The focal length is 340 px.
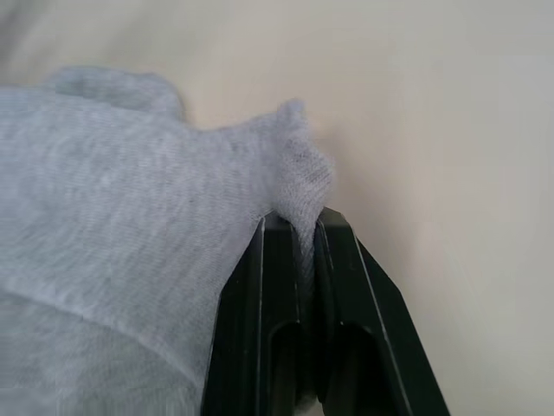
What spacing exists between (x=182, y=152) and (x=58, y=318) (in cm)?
6.0

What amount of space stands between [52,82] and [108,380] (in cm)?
12.1

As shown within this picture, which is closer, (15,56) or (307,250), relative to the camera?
(307,250)

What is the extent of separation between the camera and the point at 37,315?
96 millimetres

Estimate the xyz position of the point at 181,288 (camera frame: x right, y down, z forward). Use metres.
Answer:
(-0.026, 0.022, 0.091)

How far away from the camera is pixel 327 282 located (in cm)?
6.2

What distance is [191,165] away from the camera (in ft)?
0.35

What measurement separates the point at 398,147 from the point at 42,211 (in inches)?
4.71

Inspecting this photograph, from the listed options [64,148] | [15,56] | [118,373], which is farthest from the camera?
[15,56]

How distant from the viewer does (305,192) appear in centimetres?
7.7

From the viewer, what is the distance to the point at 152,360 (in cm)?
8.4

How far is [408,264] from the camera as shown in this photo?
9.9 centimetres

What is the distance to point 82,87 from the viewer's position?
13.6cm

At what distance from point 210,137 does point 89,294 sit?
58mm

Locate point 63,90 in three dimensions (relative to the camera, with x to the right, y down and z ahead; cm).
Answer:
(-8.7, -4.7, 13.7)

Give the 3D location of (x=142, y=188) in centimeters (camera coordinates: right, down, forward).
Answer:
(-4.2, -0.5, 10.5)

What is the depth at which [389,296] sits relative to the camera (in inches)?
2.41

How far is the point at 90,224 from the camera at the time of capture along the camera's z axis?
10.5cm

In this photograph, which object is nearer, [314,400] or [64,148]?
[314,400]

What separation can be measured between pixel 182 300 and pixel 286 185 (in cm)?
4.1

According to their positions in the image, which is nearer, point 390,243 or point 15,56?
point 390,243

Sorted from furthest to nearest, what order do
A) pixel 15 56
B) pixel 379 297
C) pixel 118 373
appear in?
1. pixel 15 56
2. pixel 118 373
3. pixel 379 297
